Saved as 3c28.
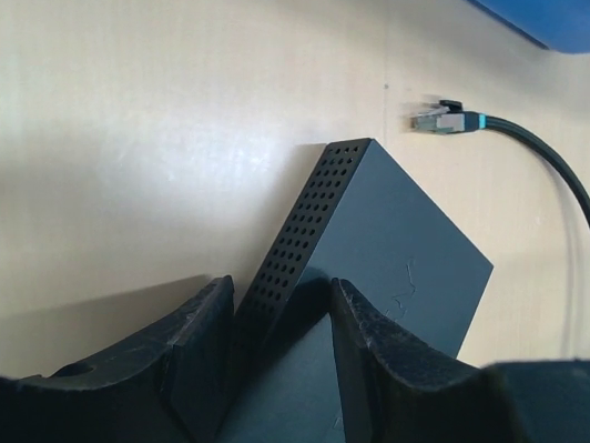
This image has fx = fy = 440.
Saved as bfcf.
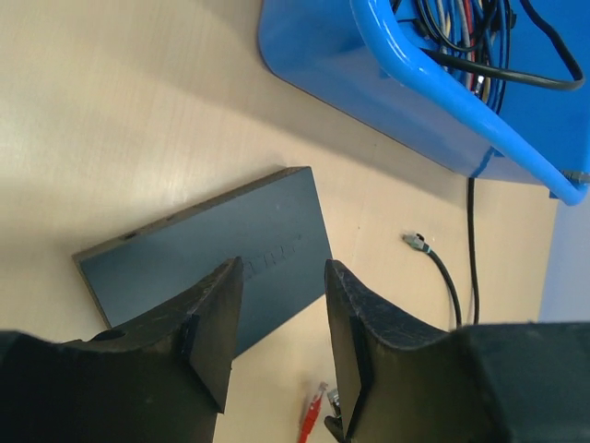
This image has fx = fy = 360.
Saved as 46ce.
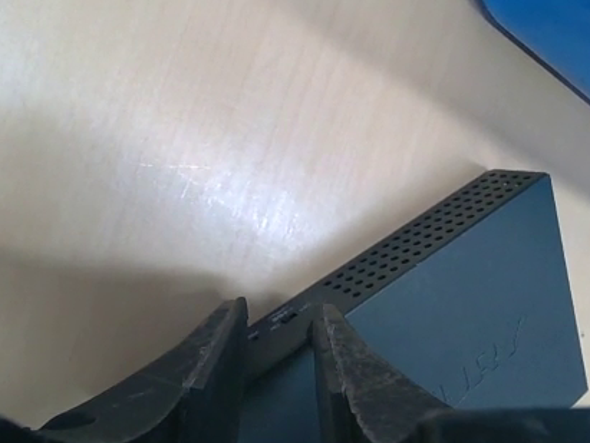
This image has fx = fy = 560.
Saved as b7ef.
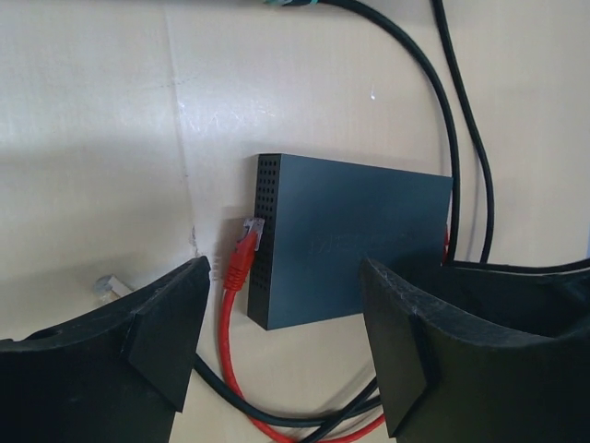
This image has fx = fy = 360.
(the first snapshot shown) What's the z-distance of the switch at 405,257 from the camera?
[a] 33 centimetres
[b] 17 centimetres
b
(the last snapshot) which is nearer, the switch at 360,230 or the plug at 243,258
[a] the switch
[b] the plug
b
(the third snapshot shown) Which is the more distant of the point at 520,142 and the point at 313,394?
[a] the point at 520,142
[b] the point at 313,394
a
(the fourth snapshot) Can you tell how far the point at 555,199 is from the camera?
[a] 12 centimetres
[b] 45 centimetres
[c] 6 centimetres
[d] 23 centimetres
b
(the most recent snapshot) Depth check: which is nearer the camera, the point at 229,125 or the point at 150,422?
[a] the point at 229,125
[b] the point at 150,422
b
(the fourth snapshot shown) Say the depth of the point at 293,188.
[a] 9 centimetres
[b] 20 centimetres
b
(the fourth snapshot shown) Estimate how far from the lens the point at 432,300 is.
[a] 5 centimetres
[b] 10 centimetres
b
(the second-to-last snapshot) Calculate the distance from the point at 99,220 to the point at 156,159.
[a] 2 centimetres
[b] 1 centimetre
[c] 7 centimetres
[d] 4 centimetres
a
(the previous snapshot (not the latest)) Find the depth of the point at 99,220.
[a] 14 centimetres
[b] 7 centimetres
a
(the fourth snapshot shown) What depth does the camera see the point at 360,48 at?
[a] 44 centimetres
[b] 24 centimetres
b
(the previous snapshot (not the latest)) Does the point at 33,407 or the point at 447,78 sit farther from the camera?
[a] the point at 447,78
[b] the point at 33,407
a
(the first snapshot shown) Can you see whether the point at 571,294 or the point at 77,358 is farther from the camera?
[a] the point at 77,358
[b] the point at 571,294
b
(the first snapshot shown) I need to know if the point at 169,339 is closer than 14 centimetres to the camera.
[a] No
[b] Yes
b
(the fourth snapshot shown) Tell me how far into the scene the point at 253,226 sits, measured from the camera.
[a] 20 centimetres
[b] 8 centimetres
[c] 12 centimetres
a
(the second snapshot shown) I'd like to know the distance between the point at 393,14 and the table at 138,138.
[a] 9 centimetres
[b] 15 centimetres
b
